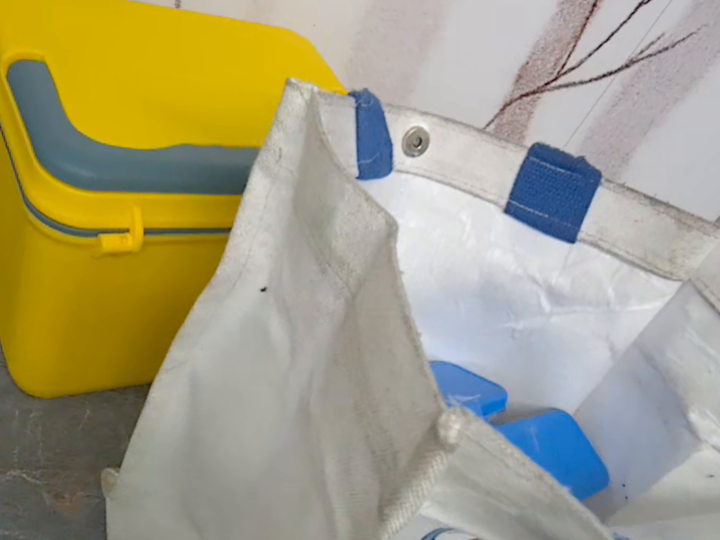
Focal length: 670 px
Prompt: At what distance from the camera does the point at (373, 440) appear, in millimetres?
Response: Approx. 167 millimetres

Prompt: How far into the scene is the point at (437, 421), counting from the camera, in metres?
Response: Approx. 0.142 metres

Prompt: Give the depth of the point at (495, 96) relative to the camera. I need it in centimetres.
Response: Approx. 53.7 centimetres

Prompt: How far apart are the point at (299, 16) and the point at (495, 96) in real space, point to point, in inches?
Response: Approx. 6.0 inches

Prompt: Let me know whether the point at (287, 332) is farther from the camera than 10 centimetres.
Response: Yes

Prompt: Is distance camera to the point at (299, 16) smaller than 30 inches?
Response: Yes

